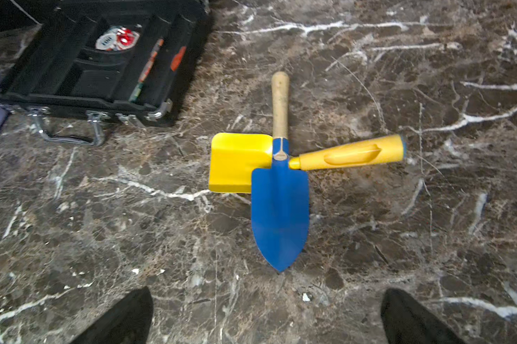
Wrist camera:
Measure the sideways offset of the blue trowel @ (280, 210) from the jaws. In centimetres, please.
right by 1.4 centimetres
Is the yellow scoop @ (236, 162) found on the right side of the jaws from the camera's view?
no
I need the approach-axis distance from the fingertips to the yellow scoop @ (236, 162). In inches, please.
6.9 inches
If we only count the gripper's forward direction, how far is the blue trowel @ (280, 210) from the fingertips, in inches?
5.2 inches
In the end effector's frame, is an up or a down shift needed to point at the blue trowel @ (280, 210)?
down
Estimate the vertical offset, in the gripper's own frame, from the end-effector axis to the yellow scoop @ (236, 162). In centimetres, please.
down by 3.0 centimetres
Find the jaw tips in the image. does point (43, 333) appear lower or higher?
lower
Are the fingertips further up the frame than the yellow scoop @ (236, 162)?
no
